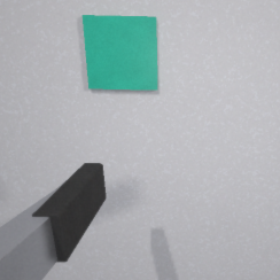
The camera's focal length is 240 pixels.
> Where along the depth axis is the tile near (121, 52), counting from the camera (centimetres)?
16.7 cm.
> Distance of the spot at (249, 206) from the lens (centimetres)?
18.2 cm.
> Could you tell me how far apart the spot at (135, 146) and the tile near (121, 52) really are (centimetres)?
6.7 cm.
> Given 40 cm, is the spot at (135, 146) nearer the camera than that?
Yep.
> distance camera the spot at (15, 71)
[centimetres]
19.2 cm.
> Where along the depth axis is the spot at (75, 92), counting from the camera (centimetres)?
18.7 cm.
